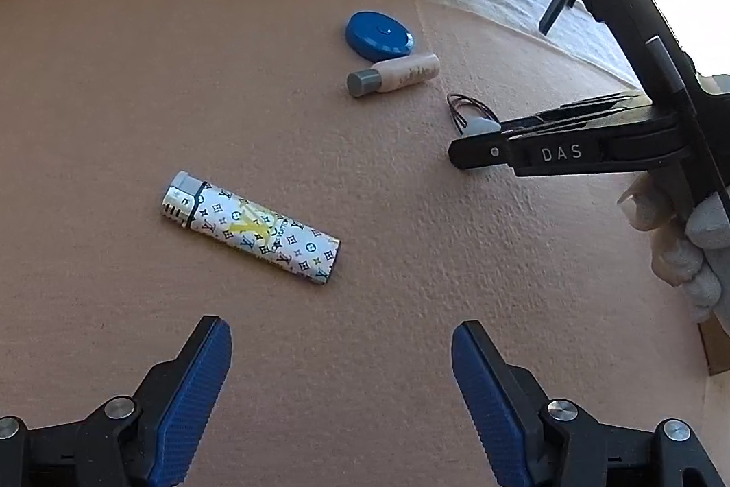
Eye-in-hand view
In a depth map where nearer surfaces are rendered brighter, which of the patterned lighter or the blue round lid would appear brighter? the patterned lighter
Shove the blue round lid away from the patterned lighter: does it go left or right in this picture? right
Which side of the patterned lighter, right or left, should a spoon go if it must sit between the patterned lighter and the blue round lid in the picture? right
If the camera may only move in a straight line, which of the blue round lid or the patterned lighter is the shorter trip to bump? the patterned lighter
